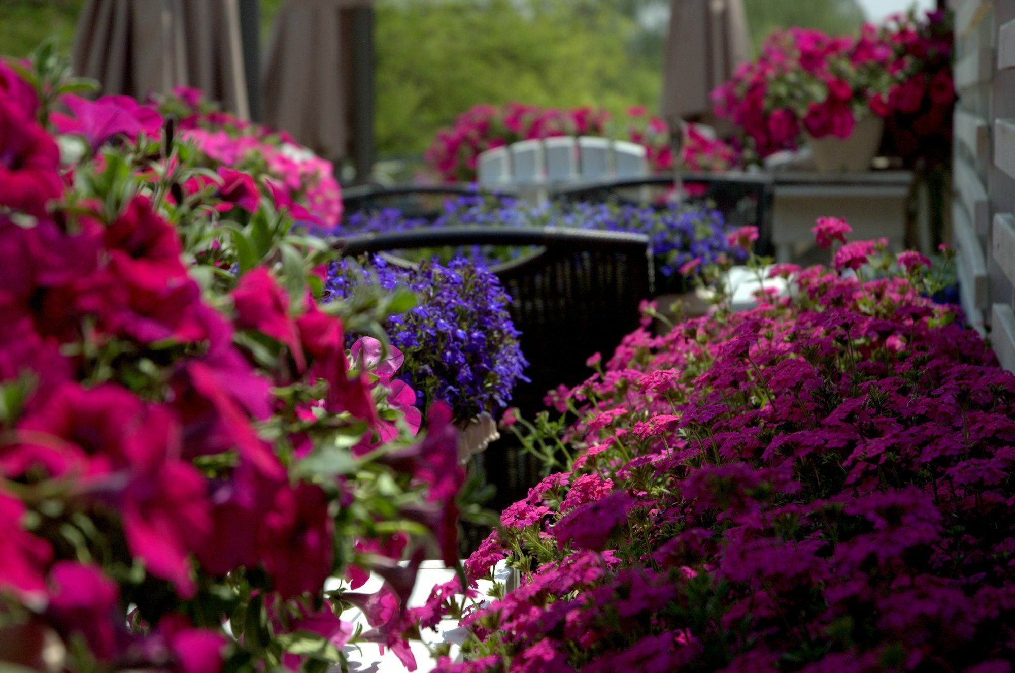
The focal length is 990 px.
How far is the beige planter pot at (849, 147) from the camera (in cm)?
492.6
